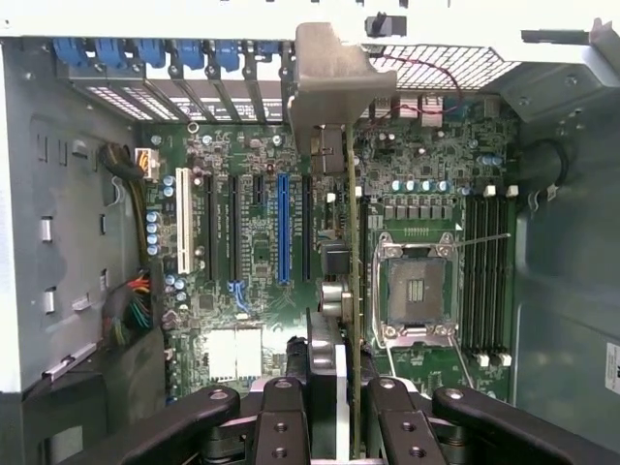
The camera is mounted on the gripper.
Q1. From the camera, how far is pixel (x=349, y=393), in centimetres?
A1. 11.8 centimetres

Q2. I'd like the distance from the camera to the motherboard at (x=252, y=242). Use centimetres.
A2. 32.6 centimetres

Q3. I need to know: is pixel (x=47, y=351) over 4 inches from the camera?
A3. Yes

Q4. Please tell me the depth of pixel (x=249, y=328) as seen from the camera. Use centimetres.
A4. 32.7 centimetres

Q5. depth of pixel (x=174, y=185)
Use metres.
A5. 0.318 metres

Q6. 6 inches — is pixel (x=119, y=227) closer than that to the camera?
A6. No

